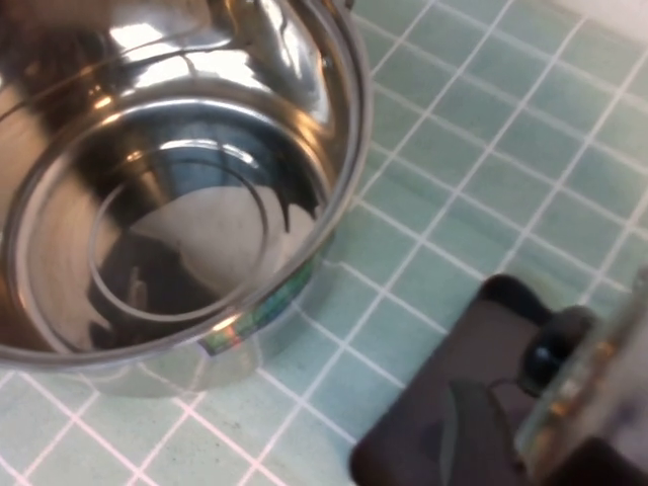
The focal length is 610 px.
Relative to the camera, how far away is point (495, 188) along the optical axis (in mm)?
399

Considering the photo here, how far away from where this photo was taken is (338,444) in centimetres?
34.0

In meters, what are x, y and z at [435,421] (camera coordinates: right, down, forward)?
(0.063, 0.092, 0.345)

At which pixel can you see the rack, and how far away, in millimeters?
(425, 406), 348 millimeters

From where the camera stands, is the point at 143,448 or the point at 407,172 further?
the point at 407,172

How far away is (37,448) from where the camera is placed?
0.344 m

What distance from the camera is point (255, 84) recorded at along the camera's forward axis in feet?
1.223

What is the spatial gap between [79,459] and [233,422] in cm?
8.6

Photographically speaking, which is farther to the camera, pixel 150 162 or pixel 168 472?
pixel 150 162

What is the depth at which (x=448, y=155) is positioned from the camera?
1.345 feet

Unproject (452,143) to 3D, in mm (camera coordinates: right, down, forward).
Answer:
(87, -76, 414)

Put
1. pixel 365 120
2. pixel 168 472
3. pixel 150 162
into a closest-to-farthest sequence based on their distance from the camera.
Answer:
pixel 365 120
pixel 168 472
pixel 150 162

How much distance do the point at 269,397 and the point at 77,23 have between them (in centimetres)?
23.4

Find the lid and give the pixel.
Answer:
[597,366]

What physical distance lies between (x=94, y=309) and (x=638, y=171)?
0.353 metres

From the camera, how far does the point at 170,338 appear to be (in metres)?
0.229

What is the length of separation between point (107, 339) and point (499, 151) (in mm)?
275

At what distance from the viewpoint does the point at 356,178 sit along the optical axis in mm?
254

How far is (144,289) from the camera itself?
1.240 feet
